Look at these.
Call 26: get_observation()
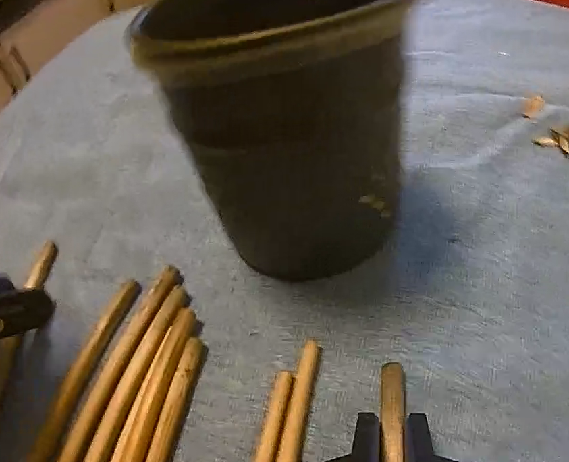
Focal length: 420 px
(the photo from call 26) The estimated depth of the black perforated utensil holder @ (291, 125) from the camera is 10.2 cm.
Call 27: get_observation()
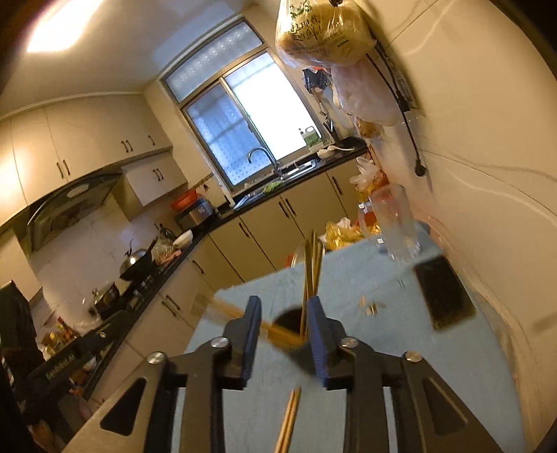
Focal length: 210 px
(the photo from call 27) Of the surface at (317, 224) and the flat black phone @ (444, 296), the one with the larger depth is the surface at (317, 224).
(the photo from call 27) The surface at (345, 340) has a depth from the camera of 8.1 cm.
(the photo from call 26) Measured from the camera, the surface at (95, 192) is 22.5 cm away.
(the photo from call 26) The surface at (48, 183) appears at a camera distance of 24.8 cm.
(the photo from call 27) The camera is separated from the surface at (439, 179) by 45.1 cm.
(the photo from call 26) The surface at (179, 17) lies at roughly 12.0 cm from the camera.
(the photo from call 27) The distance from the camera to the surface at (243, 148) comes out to 202.2 cm.
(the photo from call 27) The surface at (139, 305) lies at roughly 100.1 cm from the camera.
